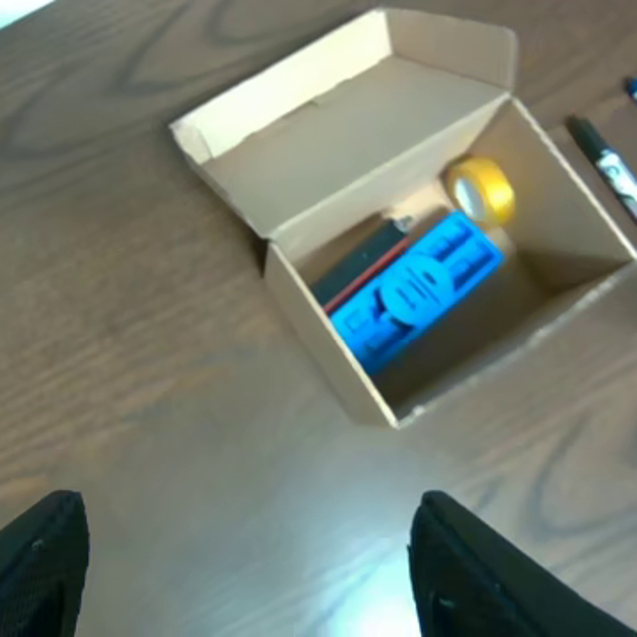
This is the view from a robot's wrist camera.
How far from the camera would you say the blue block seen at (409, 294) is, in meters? 0.424 m
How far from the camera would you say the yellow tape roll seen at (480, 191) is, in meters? 0.425 m
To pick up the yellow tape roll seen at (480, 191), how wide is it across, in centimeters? 5.5 cm
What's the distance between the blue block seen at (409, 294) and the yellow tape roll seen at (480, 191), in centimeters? 9.3 cm
